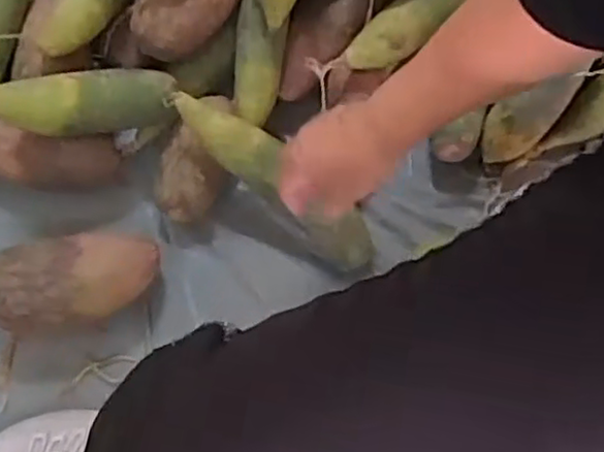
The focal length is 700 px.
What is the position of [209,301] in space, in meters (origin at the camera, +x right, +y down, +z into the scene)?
(-0.096, 0.077, 0.712)

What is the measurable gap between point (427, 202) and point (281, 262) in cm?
16.4

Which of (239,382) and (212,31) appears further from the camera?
(212,31)

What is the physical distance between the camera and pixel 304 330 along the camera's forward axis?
0.988 ft

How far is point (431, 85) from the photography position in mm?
439

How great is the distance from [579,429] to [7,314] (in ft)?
1.61

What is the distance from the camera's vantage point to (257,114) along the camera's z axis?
687 millimetres

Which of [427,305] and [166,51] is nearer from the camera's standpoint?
[427,305]

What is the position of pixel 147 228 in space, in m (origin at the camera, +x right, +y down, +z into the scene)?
(-0.164, 0.003, 0.728)

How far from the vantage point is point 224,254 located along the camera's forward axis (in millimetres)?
717

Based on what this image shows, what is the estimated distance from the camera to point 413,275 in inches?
13.24

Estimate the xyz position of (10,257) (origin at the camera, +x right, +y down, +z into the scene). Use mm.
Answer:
(-266, 29, 619)

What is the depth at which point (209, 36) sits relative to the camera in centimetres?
70.5

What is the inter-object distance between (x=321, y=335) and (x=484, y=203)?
0.47 meters

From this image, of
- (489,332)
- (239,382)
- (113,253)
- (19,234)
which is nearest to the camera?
(239,382)

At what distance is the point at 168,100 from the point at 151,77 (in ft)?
0.11

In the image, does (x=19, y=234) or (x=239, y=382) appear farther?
(x=19, y=234)

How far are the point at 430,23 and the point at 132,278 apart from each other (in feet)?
1.25

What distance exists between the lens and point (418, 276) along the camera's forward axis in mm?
334

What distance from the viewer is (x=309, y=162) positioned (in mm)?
526

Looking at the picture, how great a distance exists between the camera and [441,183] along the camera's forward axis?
0.74 m

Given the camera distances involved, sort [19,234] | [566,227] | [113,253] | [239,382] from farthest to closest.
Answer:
[19,234], [113,253], [566,227], [239,382]

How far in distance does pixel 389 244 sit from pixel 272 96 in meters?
0.19
